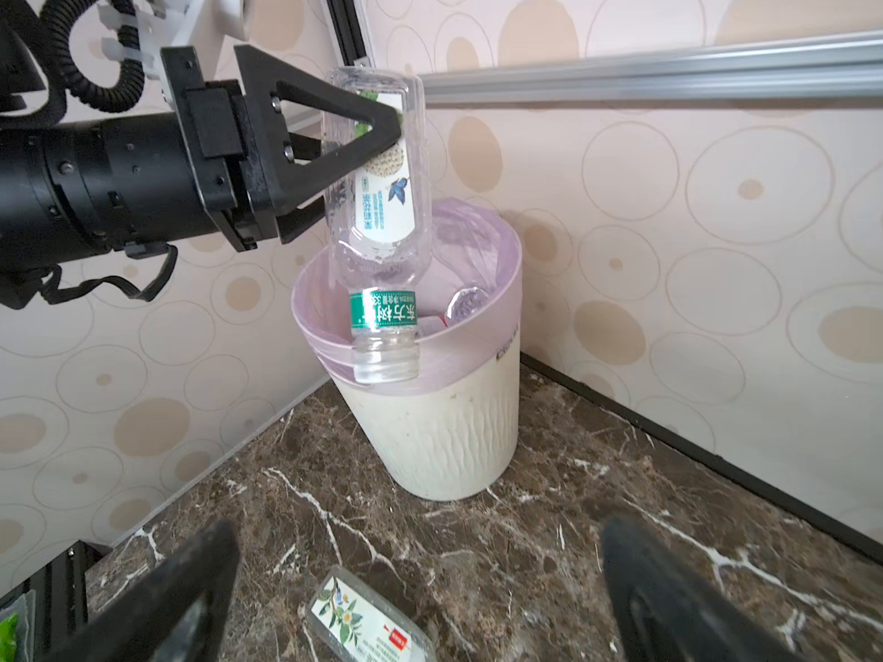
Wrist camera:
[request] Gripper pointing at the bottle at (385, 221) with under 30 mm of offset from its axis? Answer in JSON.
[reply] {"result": false}
